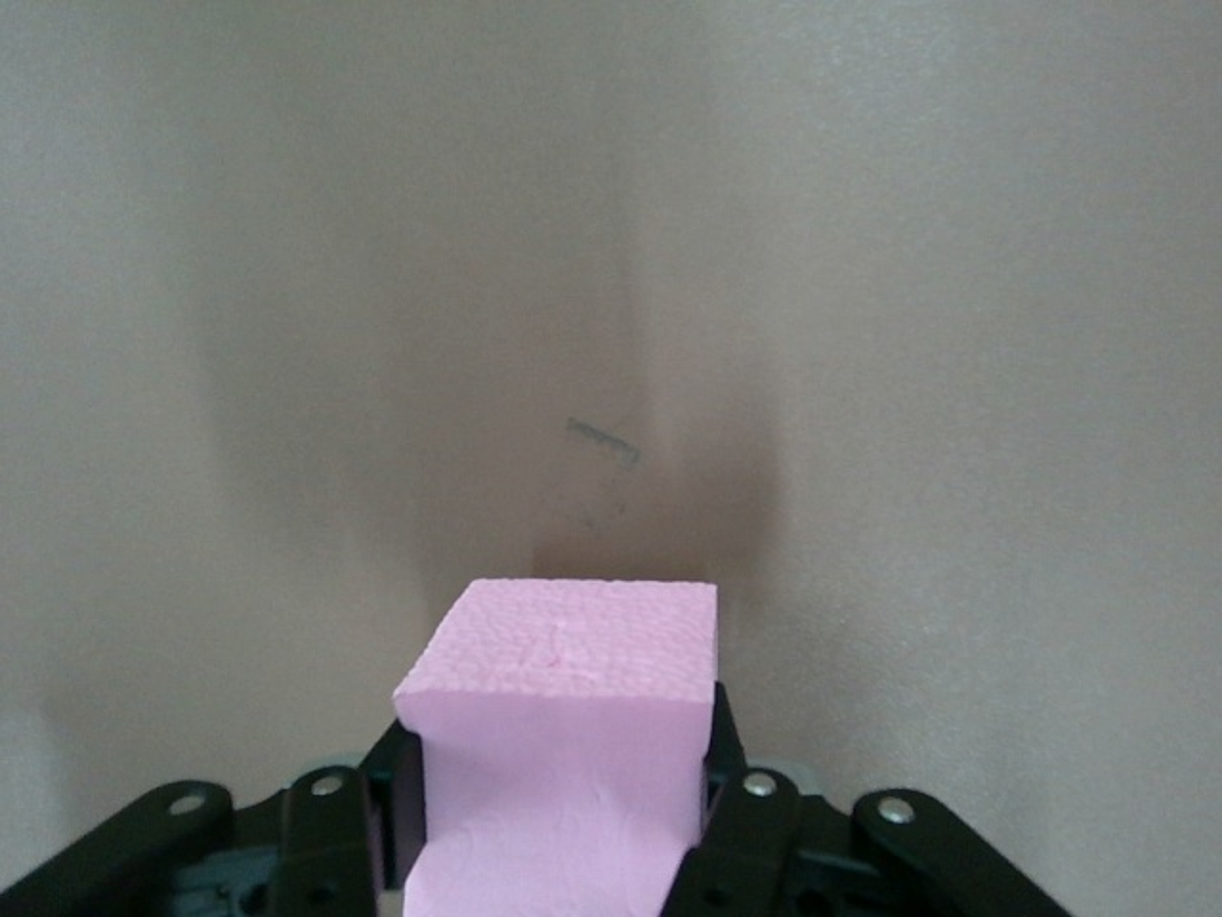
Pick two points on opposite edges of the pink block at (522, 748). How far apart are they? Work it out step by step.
Actual span ~ 5.1 cm
Edge pixels: (424, 748), (705, 748)
Apparent span = 705 - 424 = 281 px
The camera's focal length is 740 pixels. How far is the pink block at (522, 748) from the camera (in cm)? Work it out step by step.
Depth = focal length * actual span / apparent span = 740 * 5.1 / 281 = 13.4 cm
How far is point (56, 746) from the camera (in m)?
0.22
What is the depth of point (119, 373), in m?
0.20
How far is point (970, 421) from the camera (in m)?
0.17
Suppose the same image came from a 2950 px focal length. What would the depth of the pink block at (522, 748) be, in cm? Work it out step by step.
Depth = focal length * actual span / apparent span = 2950 * 5.1 / 281 = 53.5 cm
